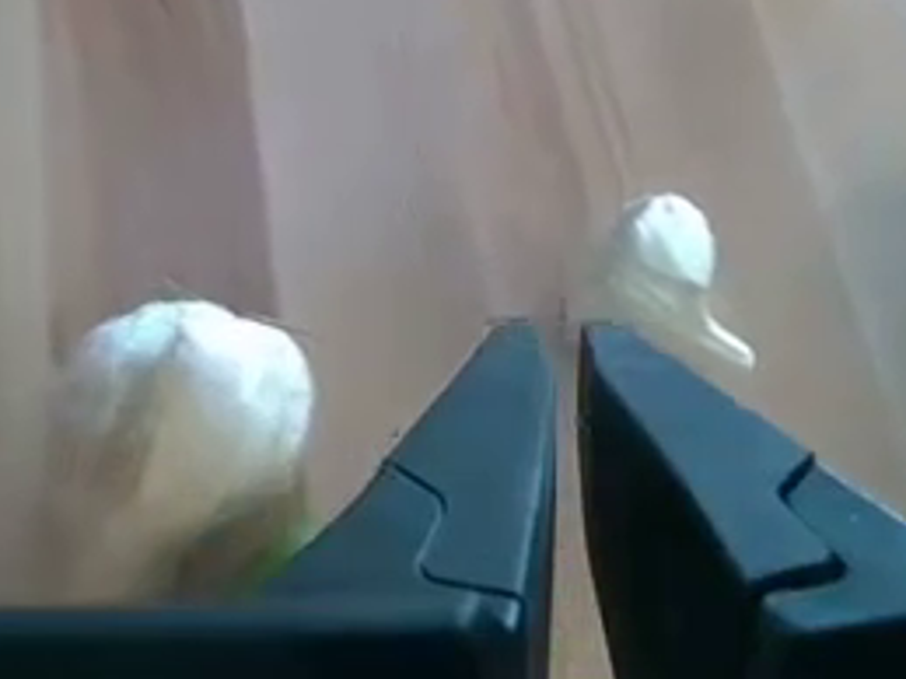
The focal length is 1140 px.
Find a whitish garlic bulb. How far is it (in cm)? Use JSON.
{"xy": [187, 428], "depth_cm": 17.6}
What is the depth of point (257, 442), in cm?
18.2
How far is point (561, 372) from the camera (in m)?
0.23
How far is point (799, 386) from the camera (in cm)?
25.5
